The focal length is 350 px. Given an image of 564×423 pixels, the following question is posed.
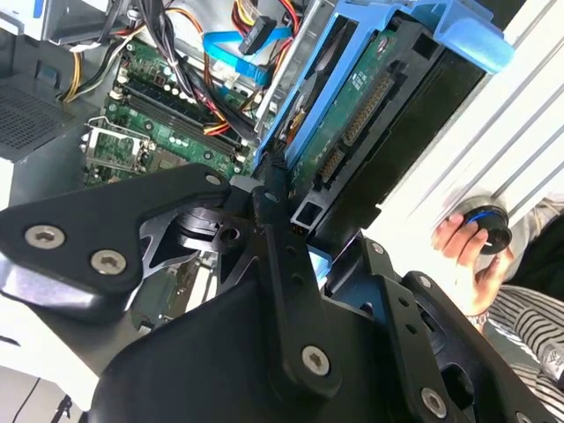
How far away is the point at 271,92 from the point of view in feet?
0.83

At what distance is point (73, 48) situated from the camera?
0.929 feet

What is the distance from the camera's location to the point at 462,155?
43.3 cm

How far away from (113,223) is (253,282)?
3.4 centimetres

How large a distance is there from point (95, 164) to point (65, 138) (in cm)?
7.7

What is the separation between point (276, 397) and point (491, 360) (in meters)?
0.06

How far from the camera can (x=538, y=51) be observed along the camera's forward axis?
1.211ft

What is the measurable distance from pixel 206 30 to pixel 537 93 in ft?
1.23

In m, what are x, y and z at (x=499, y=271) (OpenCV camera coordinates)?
(0.289, 0.082, 0.458)

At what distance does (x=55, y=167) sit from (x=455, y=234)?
1.541 ft

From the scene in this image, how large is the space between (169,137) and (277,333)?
0.39m

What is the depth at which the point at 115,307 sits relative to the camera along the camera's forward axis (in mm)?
64

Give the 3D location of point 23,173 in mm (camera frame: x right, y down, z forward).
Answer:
(-224, -32, 301)

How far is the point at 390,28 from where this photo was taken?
0.366ft

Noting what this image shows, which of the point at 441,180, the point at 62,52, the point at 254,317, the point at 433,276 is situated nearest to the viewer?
the point at 254,317

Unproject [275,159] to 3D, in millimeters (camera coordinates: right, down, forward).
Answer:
(-2, -22, 157)

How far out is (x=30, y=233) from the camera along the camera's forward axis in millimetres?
63

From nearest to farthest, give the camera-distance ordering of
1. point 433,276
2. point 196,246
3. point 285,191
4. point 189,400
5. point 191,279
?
point 189,400 → point 196,246 → point 285,191 → point 191,279 → point 433,276

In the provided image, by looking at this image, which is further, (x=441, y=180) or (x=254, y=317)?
(x=441, y=180)

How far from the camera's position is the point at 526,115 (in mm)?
404

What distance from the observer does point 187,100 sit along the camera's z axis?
1.236 ft

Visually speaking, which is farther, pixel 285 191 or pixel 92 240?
pixel 285 191

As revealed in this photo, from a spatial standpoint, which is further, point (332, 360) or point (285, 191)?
point (285, 191)
